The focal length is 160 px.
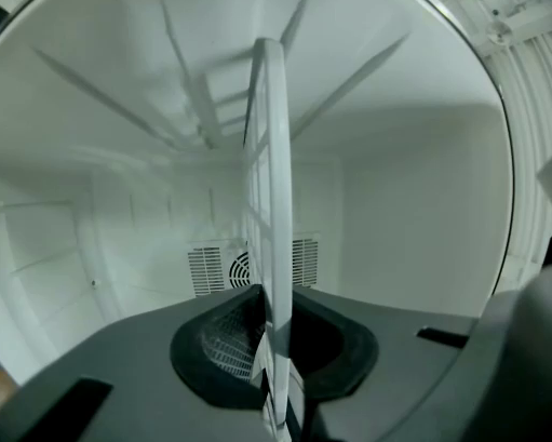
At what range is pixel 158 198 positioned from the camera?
0.18 metres

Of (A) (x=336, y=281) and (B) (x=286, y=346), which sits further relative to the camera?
(A) (x=336, y=281)

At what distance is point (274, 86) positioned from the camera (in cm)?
5.9

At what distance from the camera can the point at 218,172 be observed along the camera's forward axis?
7.44 inches

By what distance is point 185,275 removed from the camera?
8.15 inches

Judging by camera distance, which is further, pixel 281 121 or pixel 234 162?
pixel 234 162

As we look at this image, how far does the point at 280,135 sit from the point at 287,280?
0.07m

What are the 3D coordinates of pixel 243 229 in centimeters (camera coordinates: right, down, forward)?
(-4.1, 1.1, 20.3)

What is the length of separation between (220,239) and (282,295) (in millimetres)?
145

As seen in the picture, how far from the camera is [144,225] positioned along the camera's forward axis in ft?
0.60

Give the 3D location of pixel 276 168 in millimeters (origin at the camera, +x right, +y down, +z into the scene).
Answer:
(0, -22, 67)

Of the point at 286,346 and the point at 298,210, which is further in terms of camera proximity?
the point at 298,210

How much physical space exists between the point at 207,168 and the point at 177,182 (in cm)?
4.4

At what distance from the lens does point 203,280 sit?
0.21m

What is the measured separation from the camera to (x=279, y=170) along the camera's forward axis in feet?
0.22

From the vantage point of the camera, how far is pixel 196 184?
18.7 centimetres

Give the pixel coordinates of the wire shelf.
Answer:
(269,185)

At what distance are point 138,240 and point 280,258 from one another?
22.4 cm
